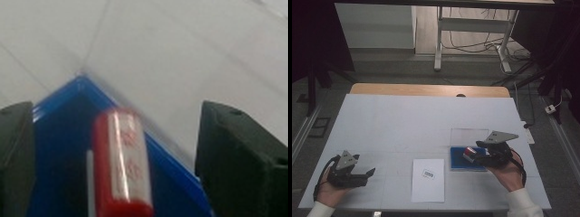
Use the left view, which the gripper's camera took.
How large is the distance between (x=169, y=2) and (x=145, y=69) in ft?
0.227

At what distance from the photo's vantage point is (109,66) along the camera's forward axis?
9.28 inches

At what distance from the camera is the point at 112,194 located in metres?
0.118

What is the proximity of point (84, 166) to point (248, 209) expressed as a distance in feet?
0.366

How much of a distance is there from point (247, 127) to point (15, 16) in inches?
8.17

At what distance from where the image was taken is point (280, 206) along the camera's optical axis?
7.8cm

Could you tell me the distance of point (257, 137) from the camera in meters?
0.087

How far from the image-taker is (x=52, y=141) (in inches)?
7.23

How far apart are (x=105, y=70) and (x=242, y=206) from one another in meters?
0.163

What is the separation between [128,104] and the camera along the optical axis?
8.74 inches

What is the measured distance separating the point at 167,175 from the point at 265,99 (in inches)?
3.69

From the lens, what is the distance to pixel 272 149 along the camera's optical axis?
0.269 feet

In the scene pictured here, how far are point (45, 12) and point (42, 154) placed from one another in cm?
12.1

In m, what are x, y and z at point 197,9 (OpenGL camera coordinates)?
(0.038, 0.073, -0.278)

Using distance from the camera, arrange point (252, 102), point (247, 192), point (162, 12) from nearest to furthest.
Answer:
point (247, 192)
point (252, 102)
point (162, 12)

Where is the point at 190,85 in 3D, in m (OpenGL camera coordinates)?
(0.028, 0.014, -0.236)

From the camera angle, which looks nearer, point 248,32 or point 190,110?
point 190,110

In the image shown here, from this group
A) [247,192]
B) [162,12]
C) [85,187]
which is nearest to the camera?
[247,192]

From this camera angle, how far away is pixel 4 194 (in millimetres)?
69

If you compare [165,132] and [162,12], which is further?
[162,12]

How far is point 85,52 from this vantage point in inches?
9.40

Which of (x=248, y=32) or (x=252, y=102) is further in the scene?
(x=248, y=32)

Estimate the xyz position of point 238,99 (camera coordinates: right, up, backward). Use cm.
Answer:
(5.7, 0.6, -23.7)
